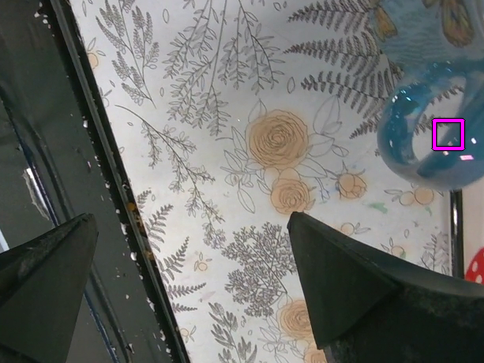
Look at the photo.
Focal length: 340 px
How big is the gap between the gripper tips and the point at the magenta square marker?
It's 9.9 cm.
